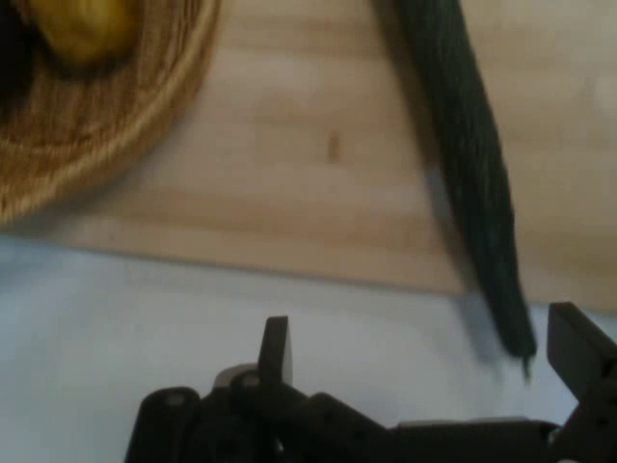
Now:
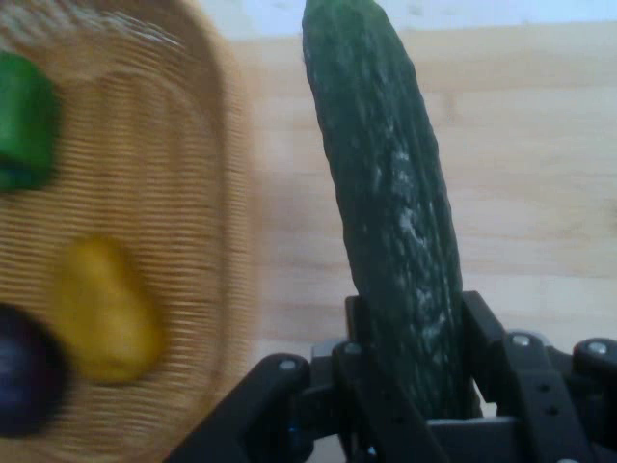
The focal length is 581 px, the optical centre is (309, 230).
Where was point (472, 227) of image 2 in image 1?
out of view
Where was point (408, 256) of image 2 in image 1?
out of view
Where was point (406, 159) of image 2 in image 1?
out of view
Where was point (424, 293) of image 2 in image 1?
out of view
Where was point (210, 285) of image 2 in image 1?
out of view
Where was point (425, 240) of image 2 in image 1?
out of view
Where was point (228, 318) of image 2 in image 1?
out of view
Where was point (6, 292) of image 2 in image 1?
out of view
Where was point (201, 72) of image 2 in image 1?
out of view
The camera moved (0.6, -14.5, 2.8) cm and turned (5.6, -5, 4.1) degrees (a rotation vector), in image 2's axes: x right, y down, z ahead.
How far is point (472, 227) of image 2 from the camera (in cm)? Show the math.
Same point in image 1: out of view, so can't triangulate
Estimated depth ≈ 35.8 cm
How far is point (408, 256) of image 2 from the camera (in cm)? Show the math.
Same point in image 1: out of view, so can't triangulate
Estimated depth ≈ 15.4 cm
